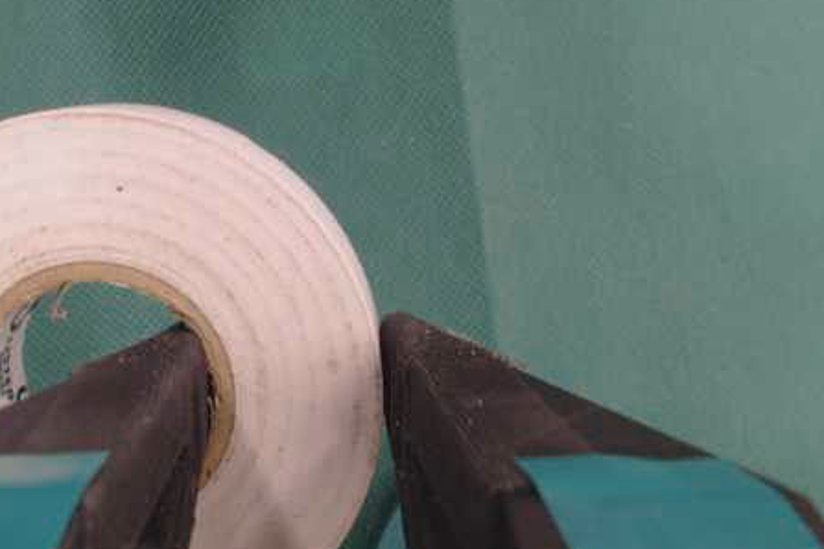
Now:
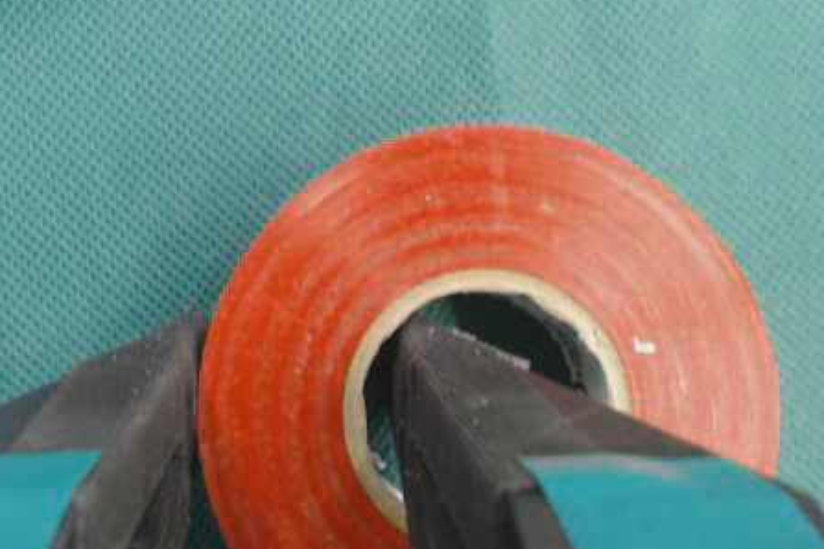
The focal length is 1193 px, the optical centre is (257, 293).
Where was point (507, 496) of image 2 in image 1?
on the gripper
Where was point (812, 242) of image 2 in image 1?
out of view
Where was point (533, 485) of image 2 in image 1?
on the gripper
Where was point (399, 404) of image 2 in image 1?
on the gripper
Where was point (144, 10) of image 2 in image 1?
out of view
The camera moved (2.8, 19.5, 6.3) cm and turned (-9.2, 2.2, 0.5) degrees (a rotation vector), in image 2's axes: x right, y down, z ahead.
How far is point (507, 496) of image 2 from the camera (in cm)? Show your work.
Match in image 1: it moves with the camera, so can't triangulate
Depth: about 9.0 cm
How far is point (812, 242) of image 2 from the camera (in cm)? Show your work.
Match in image 1: out of view, so can't triangulate
Depth: about 17.2 cm
